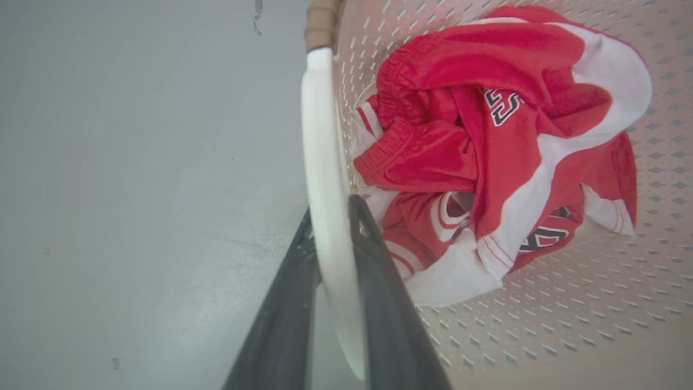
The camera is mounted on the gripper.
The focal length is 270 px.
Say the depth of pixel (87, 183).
around 28.7cm
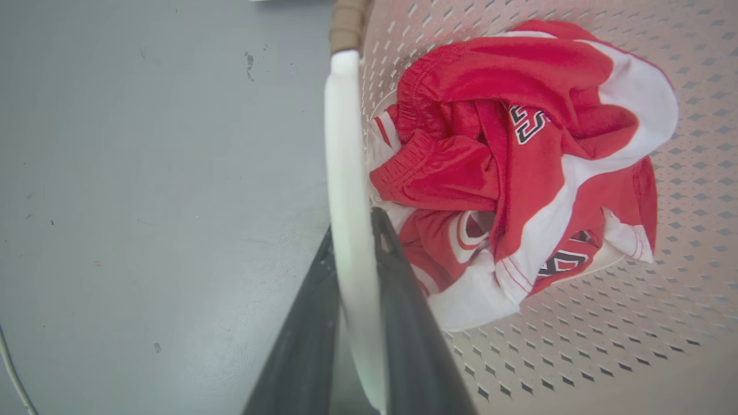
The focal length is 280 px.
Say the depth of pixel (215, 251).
around 23.8cm
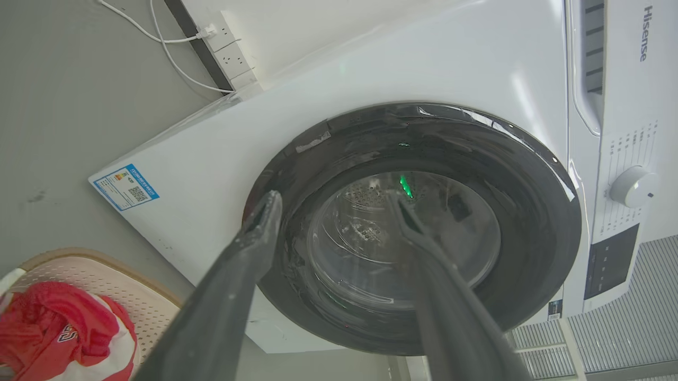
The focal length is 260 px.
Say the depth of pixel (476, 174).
around 32.8cm
